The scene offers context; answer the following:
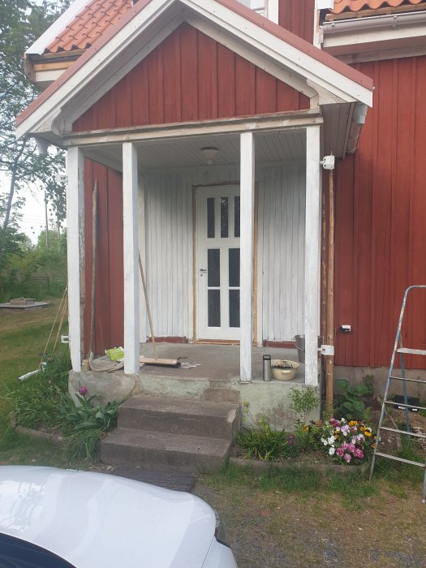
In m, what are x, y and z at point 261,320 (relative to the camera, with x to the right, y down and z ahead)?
(0.71, 0.53, 6.25)

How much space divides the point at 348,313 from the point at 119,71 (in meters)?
4.07

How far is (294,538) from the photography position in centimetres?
294

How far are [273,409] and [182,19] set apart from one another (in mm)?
4066

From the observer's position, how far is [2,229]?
1689 cm

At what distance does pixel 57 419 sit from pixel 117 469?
3.77 ft

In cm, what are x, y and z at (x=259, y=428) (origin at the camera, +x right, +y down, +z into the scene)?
(46, 143, 426)

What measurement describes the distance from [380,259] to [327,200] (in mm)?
1075

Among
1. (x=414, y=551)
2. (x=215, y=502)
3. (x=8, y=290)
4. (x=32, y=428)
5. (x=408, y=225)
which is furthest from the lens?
(x=8, y=290)

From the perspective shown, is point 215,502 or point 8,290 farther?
point 8,290

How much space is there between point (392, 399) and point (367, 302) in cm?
129

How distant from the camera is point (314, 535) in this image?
2.97 m

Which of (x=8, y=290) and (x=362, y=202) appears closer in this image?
(x=362, y=202)

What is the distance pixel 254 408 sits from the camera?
429cm

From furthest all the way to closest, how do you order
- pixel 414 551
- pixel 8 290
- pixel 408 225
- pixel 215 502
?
pixel 8 290
pixel 408 225
pixel 215 502
pixel 414 551

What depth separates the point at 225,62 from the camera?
4.32 meters

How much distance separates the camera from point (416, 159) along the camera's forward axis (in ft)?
17.9

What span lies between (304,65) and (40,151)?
3.00 m

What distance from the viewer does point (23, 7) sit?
1608cm

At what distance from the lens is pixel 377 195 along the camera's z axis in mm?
5574

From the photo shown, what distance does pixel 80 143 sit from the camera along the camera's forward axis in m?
4.75

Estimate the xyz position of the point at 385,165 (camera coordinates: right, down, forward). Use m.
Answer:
(2.24, -1.54, 5.55)

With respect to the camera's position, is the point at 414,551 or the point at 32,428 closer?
the point at 414,551
